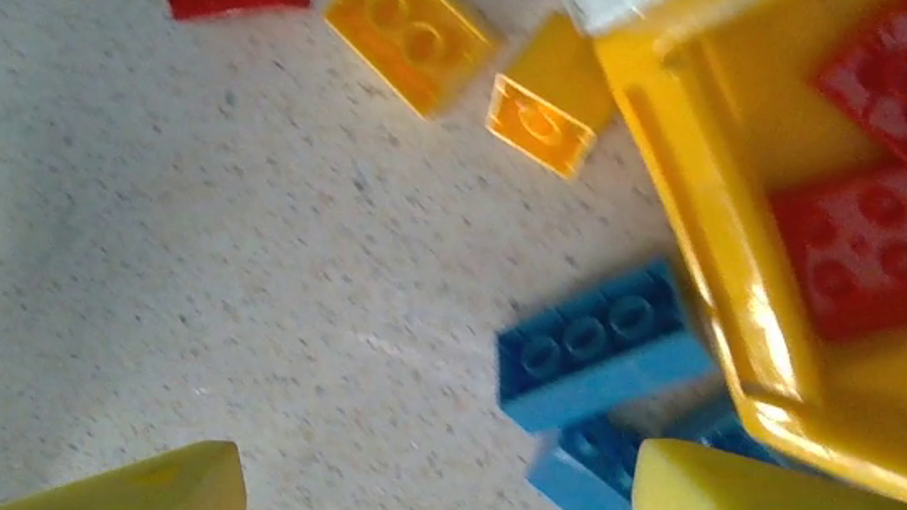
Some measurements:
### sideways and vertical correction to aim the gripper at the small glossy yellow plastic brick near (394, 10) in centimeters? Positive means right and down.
(-1.2, -4.5)

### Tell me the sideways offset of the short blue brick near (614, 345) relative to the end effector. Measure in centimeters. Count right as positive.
+5.4

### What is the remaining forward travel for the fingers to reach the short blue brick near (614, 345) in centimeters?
9.1

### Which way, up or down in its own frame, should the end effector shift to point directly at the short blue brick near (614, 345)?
down

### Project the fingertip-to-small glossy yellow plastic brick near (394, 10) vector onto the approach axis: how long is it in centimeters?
14.1

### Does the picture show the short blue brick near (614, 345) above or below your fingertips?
above

